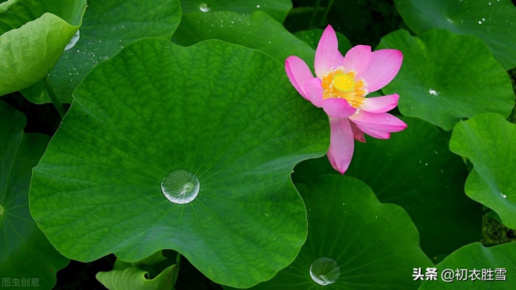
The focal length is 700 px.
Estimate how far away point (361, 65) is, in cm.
95.0
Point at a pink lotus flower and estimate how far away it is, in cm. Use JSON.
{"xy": [348, 93], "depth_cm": 93.4}
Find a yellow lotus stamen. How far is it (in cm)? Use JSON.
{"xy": [344, 87], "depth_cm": 92.8}
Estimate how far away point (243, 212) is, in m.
0.873
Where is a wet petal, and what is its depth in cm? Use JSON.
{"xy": [340, 144], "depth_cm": 92.6}
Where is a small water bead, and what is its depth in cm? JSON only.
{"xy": [180, 186], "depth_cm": 90.5}
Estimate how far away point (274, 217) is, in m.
0.868
